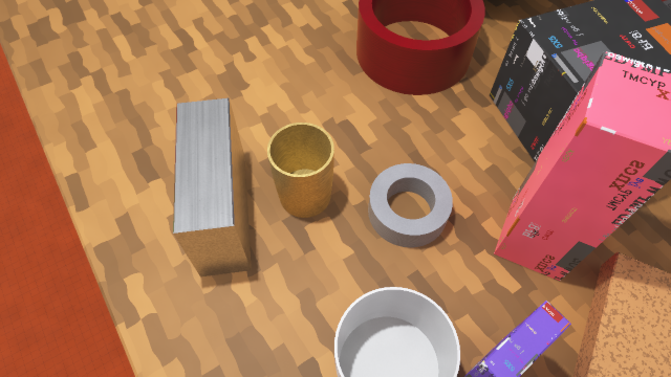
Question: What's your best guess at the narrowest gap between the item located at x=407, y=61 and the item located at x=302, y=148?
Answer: Approximately 0.10 meters.

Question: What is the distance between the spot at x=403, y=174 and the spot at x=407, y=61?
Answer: Approximately 0.09 meters.

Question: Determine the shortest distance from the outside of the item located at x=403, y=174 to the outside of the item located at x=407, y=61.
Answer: Approximately 0.08 meters.

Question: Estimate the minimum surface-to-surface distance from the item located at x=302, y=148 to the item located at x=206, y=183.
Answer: Approximately 0.02 meters.

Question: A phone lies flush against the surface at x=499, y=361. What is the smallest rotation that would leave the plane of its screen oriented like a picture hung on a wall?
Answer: Approximately 90 degrees.

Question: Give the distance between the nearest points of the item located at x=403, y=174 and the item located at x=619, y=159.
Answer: Approximately 0.04 meters.

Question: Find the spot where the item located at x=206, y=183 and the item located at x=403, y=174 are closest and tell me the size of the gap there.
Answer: Approximately 0.08 meters.

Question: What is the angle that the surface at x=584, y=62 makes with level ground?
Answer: Approximately 0 degrees.

